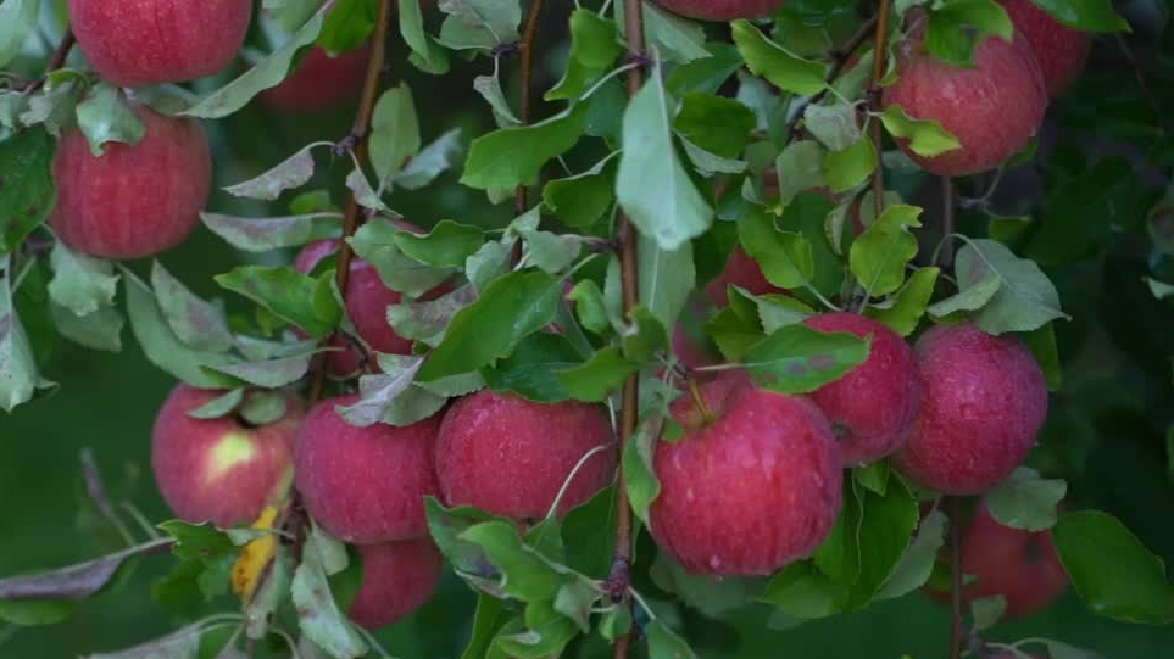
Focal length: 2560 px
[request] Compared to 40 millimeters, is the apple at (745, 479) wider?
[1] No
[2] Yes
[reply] 2
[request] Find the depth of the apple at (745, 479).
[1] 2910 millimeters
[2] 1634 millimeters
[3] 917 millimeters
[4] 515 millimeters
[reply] 3
